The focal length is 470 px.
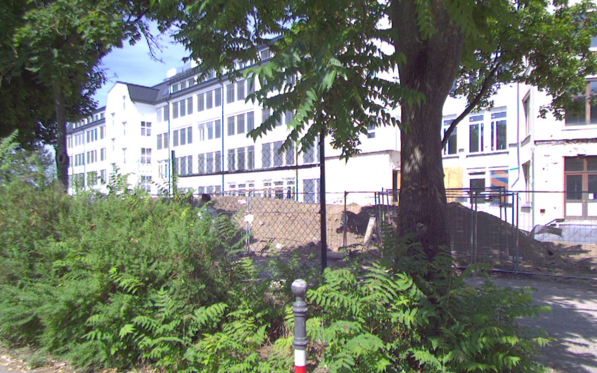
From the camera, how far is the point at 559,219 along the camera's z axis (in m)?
27.0

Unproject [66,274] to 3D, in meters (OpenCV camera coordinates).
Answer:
(-2.33, 0.86, 4.67)

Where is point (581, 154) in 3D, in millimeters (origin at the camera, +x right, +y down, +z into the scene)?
(16006, -1729, 27092)

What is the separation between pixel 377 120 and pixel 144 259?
8.82 feet

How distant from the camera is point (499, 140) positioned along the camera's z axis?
4164 centimetres

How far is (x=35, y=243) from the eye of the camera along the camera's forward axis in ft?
16.4

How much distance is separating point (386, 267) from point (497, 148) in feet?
110

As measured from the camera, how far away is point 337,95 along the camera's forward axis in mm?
3576

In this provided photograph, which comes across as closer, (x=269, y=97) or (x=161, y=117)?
(x=269, y=97)

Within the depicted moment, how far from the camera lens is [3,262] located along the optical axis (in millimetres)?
4844

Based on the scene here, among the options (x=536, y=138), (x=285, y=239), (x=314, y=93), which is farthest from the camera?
(x=536, y=138)

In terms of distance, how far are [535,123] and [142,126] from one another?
56.7 meters

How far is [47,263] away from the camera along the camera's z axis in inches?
197

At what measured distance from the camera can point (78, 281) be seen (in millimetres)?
4637

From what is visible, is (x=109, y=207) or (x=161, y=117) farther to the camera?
(x=161, y=117)

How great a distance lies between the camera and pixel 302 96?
3.96 meters

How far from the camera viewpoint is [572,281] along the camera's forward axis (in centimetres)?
1043

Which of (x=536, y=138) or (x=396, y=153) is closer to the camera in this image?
(x=536, y=138)

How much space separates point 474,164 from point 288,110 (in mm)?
34593

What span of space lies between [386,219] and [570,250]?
17.2 m

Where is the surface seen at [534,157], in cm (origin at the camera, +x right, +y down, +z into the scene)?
(1413, -165, 2865)

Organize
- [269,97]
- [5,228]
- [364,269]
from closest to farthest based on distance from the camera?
[269,97], [364,269], [5,228]

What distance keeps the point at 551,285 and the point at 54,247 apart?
943 centimetres
